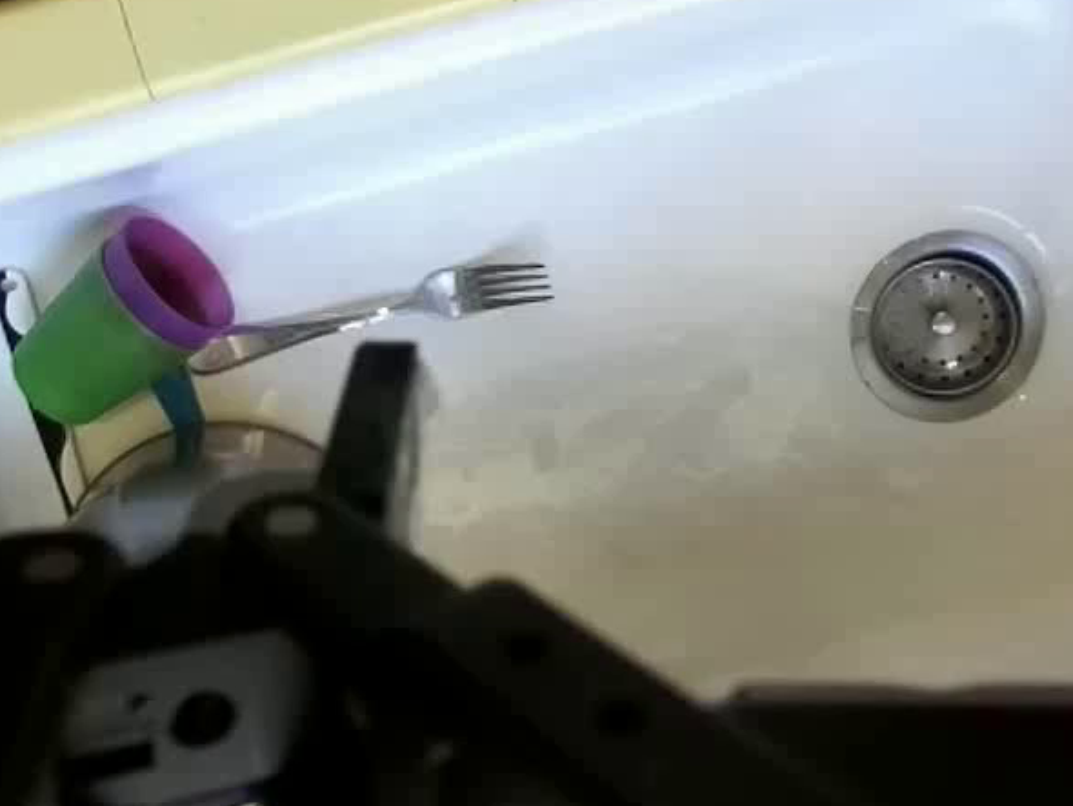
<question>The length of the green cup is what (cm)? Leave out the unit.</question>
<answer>11.5</answer>
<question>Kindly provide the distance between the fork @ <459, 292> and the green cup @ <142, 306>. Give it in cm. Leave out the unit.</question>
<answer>16.6</answer>
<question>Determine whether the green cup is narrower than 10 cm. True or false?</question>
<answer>true</answer>
